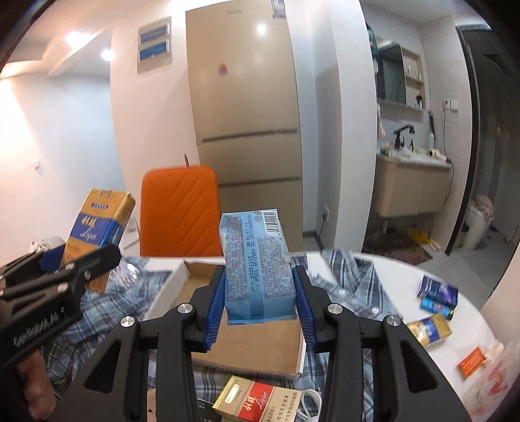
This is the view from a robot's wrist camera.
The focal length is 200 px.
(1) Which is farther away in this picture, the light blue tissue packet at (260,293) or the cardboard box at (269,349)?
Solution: Looks like the cardboard box.
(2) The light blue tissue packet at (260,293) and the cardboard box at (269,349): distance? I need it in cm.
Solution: The distance is about 20.3 centimeters.
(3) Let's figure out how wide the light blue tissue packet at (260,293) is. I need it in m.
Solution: Around 0.039 meters across.
